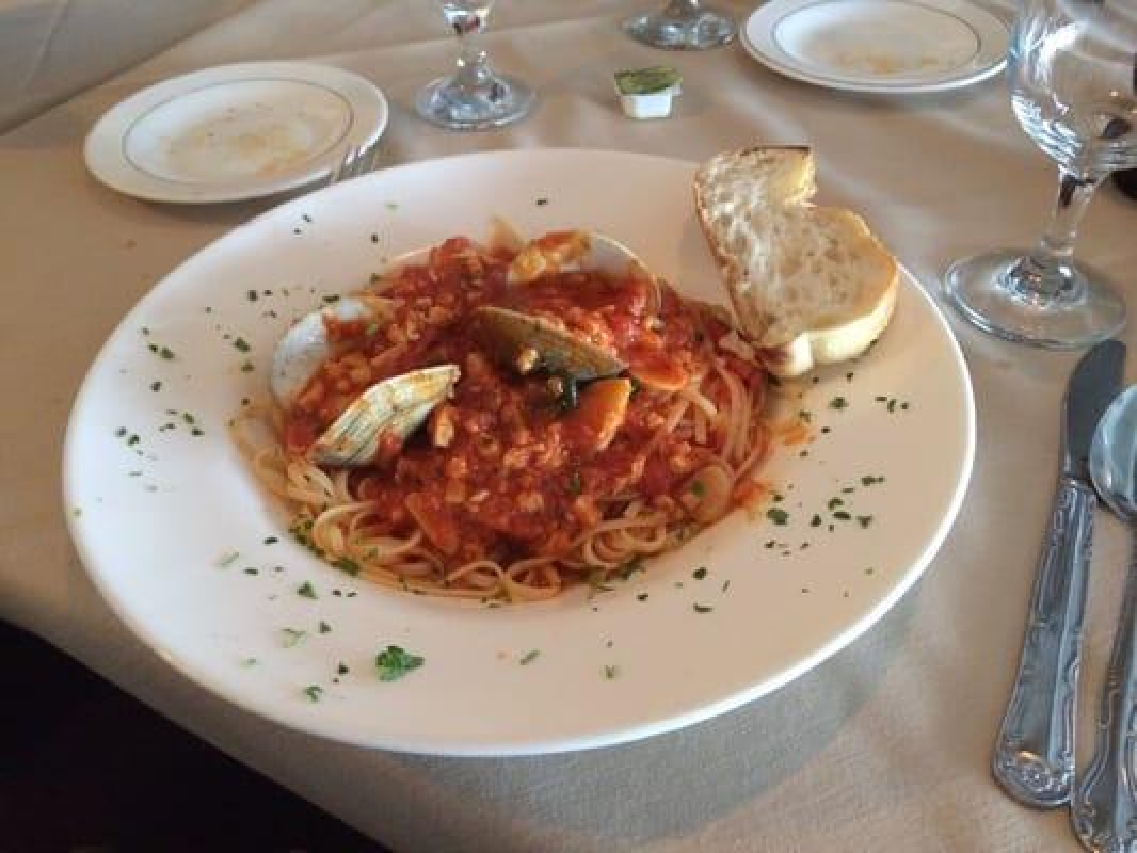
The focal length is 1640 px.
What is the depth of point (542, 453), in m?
0.594
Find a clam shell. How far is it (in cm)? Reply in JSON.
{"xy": [540, 346], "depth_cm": 60.3}
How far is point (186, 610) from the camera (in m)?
0.513
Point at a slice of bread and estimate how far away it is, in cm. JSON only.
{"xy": [792, 259], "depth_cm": 64.1}
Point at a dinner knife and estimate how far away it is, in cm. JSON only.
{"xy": [1057, 602], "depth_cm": 54.4}
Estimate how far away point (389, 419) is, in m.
0.598
